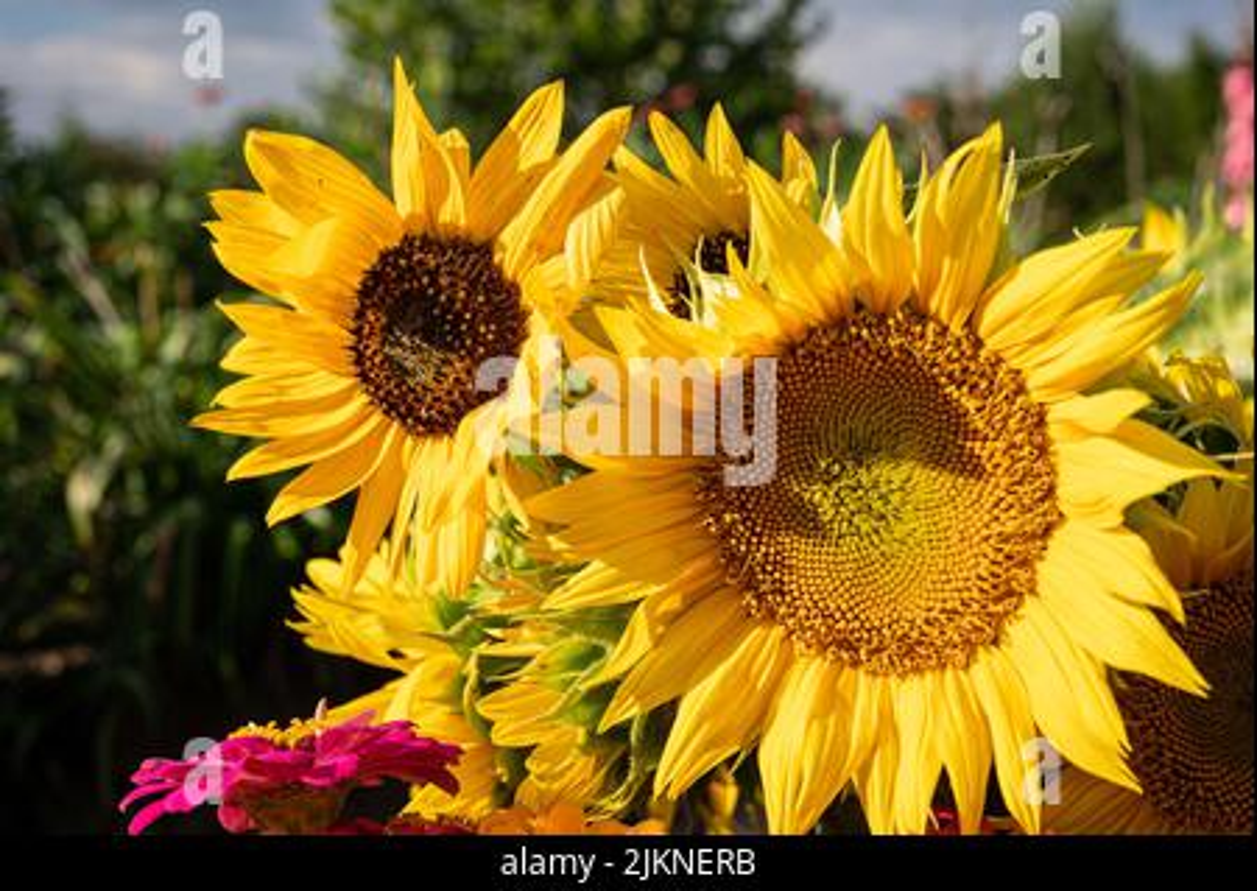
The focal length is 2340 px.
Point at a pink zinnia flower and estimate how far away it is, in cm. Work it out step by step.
Position in the image: (289, 775)
Edge pixels: (124, 800), (459, 749)
Span in pixels = sqrt((459 - 124)^2 + (800 - 749)^2) = 339 px
True span: about 8.9 cm
Depth = focal length * true span / span in pixels = 2340 * 8.9 / 339 = 61.4 cm
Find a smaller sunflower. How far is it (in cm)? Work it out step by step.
Position in the image: (398, 317)
Edge pixels: (347, 579), (543, 87)
Span in pixels = sqrt((543 - 347)^2 + (579 - 87)^2) = 530 px
True span: about 15.3 cm
Depth = focal length * true span / span in pixels = 2340 * 15.3 / 530 = 67.6 cm
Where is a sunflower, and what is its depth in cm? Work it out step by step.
Position in the image: (892, 506)
Edge pixels: (769, 825), (998, 132)
Span in pixels = sqrt((998 - 769)^2 + (825 - 132)^2) = 730 px
True span: about 20.4 cm
Depth = focal length * true span / span in pixels = 2340 * 20.4 / 730 = 65.4 cm
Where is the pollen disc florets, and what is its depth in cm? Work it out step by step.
Position in the image: (892, 495)
Edge pixels: (842, 660), (942, 325)
Span in pixels = sqrt((942 - 842)^2 + (660 - 325)^2) = 350 px
True span: about 10.0 cm
Depth = focal length * true span / span in pixels = 2340 * 10.0 / 350 = 66.9 cm
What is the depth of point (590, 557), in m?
0.64
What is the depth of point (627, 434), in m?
0.64
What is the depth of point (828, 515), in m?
0.68
